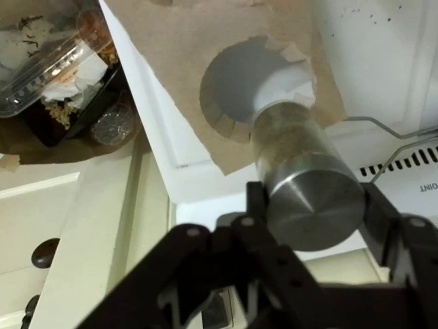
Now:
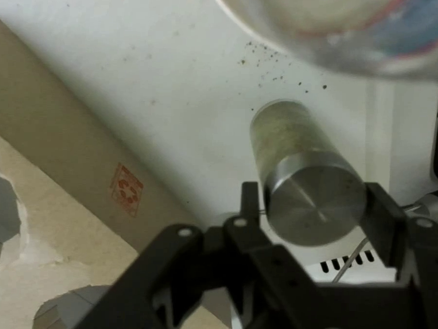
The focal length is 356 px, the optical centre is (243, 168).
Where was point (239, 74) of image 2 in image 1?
[328, 5]
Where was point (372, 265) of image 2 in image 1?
[403, 173]
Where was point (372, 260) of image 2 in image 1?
[402, 168]
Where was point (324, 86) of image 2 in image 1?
[389, 19]
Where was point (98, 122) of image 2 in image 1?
hidden
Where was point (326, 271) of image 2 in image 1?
[365, 175]
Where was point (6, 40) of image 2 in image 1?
out of view
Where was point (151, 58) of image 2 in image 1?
out of view
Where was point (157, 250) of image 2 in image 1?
on the gripper
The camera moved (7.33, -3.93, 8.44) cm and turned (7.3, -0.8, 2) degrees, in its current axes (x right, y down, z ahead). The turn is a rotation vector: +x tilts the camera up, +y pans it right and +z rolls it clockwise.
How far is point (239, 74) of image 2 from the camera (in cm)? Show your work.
Same point in image 1: (328, 5)
Lens distortion: small
With the camera's turn undone = (328, 5) rotated by (-7.3, 0.8, -2) degrees = (324, 54)
Disparity in x = 324 - 239 = 85 px
Pixels from centre = 324 - 243 = 81 px
Depth = (focal length * move right - pixels from centre * move ahead) / disparity = (356 * 7.33 - 81 * 8.44) / 85 = (2609.48 - 683.64) / 85 = 1925.84 / 85 = 22.7 cm
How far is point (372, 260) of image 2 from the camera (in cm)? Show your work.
Same point in image 1: (402, 168)
Lens distortion: small
With the camera's turn undone = (402, 168) rotated by (-7.3, 0.8, -2) degrees = (410, 208)
Disparity in y = 208 - 260 = -52 px
Pixels from centre = 208 - 168 = 40 px
Depth = (focal length * move down - pixels from centre * move ahead) / disparity = (356 * (-3.93) - 40 * 8.44) / (-52) = (-1399.08 - 337.6) / (-52) = -1736.68 / (-52) = 33.4 cm
